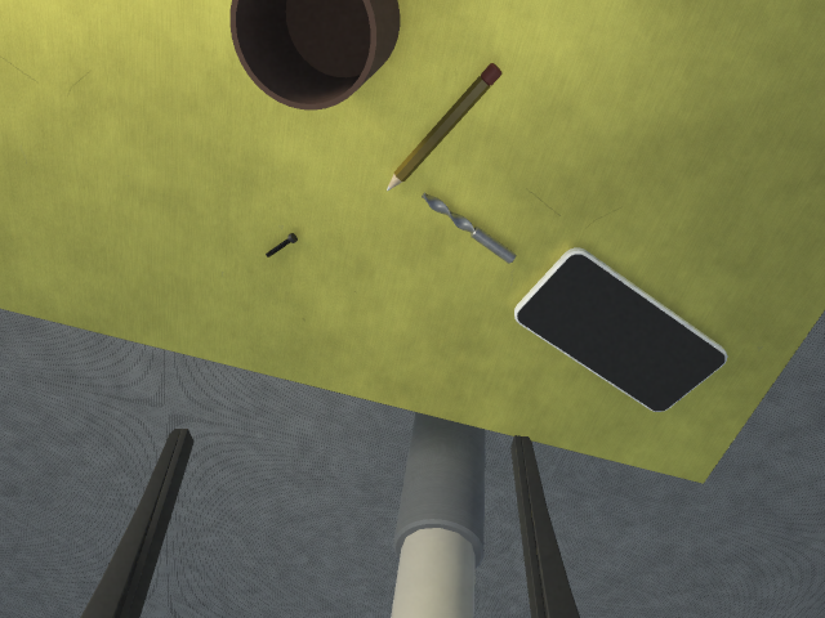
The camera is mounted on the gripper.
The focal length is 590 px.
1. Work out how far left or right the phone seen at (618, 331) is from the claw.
0.167 meters right to line up with the phone seen at (618, 331).
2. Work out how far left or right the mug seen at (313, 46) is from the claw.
0.051 meters left to line up with the mug seen at (313, 46).
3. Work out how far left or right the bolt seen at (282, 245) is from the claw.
0.086 meters left to line up with the bolt seen at (282, 245).
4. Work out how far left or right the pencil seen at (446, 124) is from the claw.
0.033 meters right to line up with the pencil seen at (446, 124).
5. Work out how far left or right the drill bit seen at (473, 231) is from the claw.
0.055 meters right to line up with the drill bit seen at (473, 231).
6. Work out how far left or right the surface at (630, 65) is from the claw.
0.144 meters right to line up with the surface at (630, 65).
